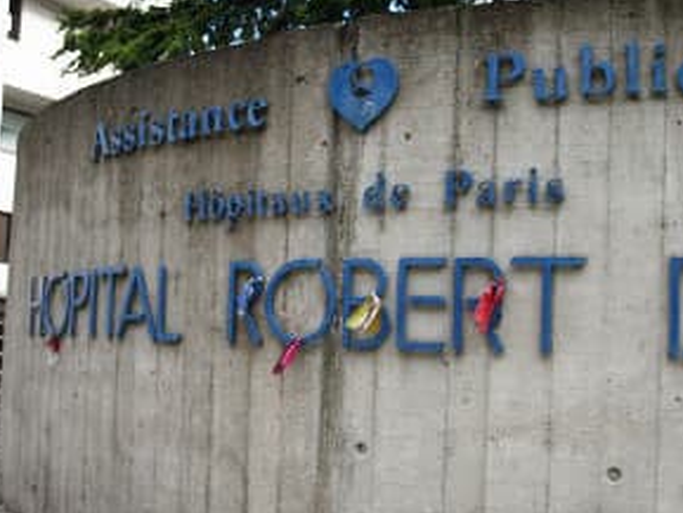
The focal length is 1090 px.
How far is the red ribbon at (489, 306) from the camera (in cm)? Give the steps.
Endpoints: (494, 278), (483, 334)
Real size ≈ 24.5 cm
Apparent size = sqrt((494 - 483)^2 + (334 - 278)^2) = 57 px
Distance = focal length * real size / apparent size = 1090 * 24.5 / 57 = 468.5 cm
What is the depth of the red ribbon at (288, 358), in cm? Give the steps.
Endpoints: (299, 337), (275, 375)
Real size ≈ 21.1 cm
Apparent size = sqrt((299 - 275)^2 + (375 - 337)^2) = 45 px
Distance = focal length * real size / apparent size = 1090 * 21.1 / 45 = 511.1 cm
